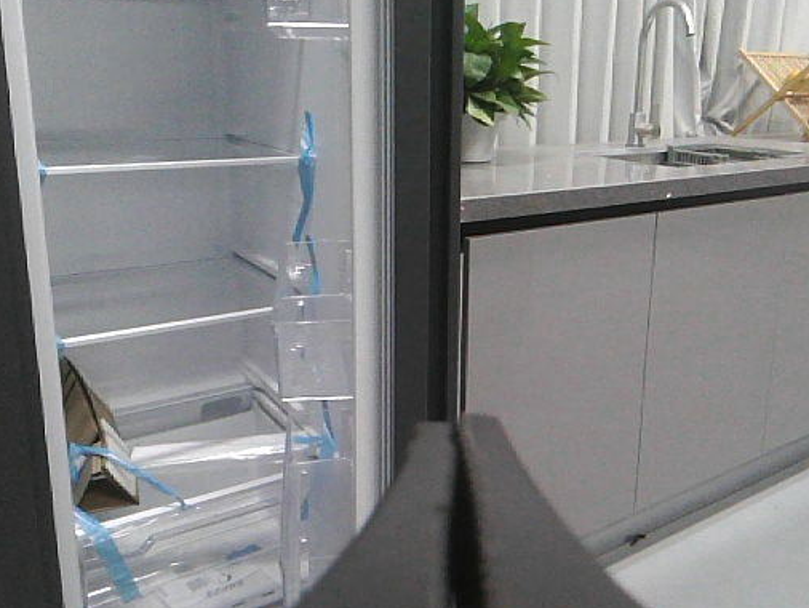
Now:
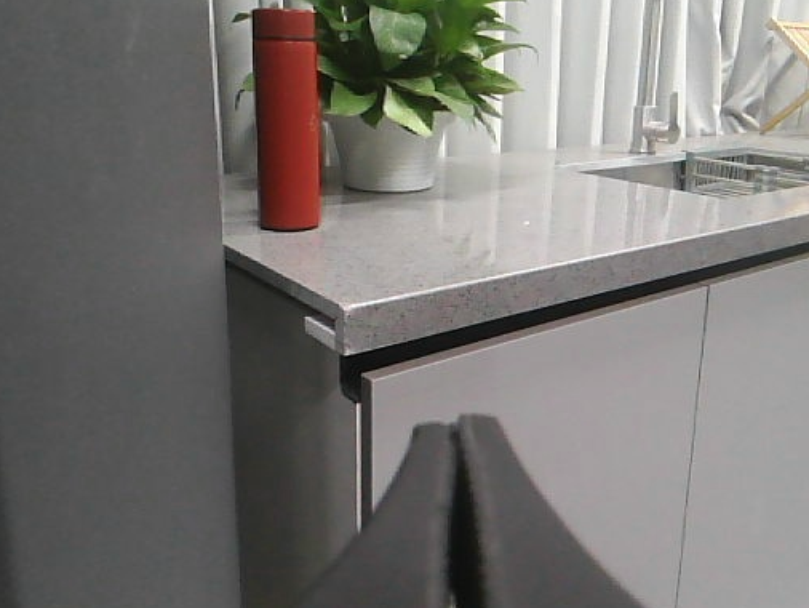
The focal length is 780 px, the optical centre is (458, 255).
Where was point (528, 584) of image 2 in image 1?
on the gripper
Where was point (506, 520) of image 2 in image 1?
on the gripper
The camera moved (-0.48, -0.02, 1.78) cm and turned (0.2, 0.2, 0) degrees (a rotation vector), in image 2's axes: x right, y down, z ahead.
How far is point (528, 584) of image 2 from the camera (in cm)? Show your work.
In image 1: it moves with the camera, so can't triangulate
Estimated depth ≈ 7.3 cm
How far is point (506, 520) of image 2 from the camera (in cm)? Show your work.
In image 1: it moves with the camera, so can't triangulate
Estimated depth ≈ 8.4 cm
